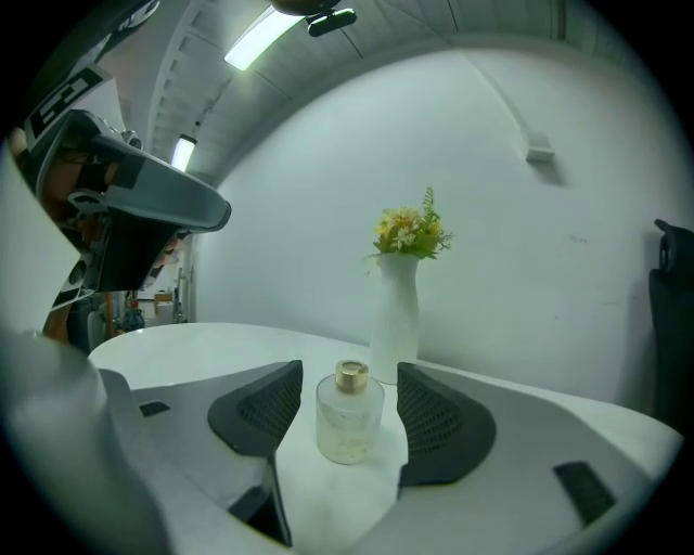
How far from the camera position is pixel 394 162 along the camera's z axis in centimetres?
47.3

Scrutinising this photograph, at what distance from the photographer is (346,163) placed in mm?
583

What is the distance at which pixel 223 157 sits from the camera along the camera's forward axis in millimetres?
1697

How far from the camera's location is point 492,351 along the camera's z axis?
0.947 ft

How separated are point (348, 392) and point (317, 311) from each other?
1.545 feet

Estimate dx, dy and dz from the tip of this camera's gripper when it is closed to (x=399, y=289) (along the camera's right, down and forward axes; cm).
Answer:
(9.5, -3.2, 16.1)

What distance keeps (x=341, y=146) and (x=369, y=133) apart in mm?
138

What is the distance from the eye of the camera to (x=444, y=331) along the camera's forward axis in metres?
0.359

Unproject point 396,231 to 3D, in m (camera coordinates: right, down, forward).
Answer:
(0.082, -0.077, 0.261)

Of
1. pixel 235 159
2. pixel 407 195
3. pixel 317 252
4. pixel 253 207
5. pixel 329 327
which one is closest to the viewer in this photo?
pixel 407 195

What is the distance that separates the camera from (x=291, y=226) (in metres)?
0.718

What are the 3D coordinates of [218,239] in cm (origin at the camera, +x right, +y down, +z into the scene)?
(-126.6, -38.0, 134.9)

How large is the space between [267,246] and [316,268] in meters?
0.391

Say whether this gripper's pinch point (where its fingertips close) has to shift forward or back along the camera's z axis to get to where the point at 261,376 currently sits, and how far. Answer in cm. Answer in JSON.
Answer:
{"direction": "back", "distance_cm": 3.1}

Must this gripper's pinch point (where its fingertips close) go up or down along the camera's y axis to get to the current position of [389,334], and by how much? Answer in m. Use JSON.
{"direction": "down", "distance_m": 0.044}

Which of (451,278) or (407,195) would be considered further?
(407,195)

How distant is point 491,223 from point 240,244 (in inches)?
51.79

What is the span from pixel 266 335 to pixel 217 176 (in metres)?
2.975

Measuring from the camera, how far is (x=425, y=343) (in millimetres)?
379

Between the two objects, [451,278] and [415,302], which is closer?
[415,302]

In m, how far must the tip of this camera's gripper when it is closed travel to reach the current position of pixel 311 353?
0.321

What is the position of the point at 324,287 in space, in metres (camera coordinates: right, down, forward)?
(-0.079, 0.037, 0.577)

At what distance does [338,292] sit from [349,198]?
334mm

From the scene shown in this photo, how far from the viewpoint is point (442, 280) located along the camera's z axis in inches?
14.77

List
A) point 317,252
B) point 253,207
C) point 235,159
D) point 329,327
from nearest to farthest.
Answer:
point 329,327 → point 317,252 → point 253,207 → point 235,159

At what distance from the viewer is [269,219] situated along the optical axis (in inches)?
32.86

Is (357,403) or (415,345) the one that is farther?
(415,345)
